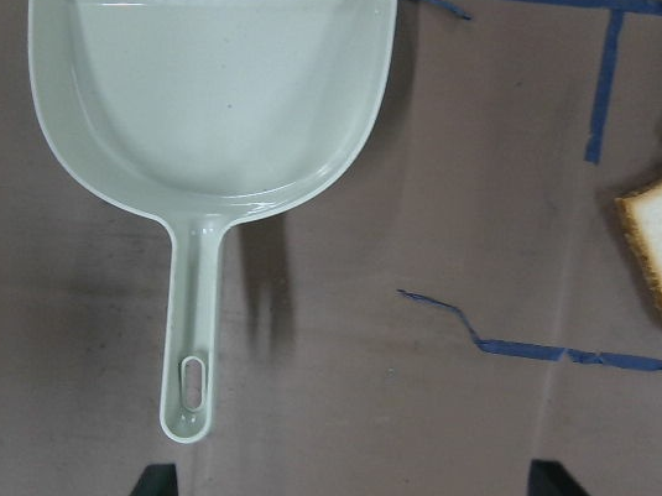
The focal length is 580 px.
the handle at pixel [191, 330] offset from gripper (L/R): left: 8 cm
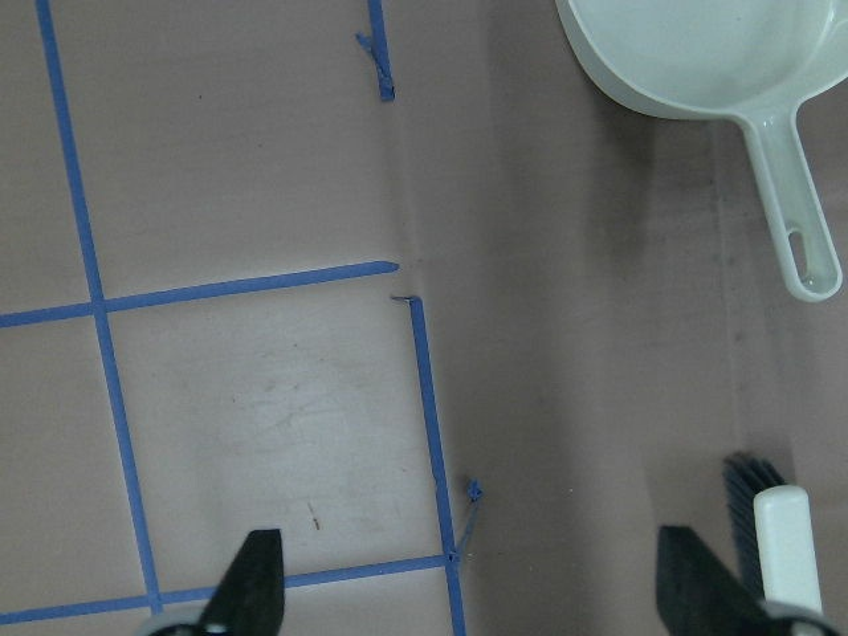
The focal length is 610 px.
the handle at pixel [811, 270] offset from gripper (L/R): right: 23 cm
